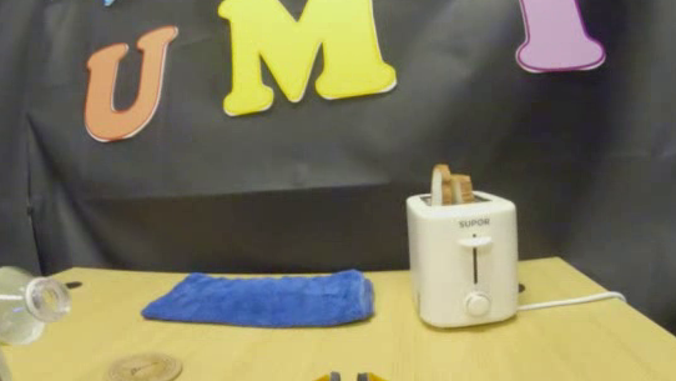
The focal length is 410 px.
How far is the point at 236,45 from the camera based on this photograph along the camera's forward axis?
775 mm

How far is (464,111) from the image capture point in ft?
2.04

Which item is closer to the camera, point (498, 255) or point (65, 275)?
point (498, 255)

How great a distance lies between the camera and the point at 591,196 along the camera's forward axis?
0.57 m

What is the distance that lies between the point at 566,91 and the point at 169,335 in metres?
0.73

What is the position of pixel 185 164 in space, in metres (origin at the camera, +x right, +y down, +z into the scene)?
(-0.325, -0.065, 0.799)

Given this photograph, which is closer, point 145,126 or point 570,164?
point 570,164

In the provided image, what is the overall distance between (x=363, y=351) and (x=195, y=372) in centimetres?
19.2

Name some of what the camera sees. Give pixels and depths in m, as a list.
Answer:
- toaster (462,259): 0.428 m
- blue cloth (260,299): 0.576 m

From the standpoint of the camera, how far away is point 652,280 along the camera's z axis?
1.666 feet

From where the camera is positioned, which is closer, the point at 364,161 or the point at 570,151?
the point at 570,151

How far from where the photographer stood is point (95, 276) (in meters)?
0.79

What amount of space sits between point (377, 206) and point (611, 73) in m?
0.49

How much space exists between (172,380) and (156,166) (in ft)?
1.95

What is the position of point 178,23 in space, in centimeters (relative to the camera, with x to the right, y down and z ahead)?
(-38.7, -45.9, 82.7)

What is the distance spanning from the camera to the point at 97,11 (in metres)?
0.92

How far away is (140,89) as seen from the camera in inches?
33.54

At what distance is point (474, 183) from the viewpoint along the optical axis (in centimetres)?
63.9
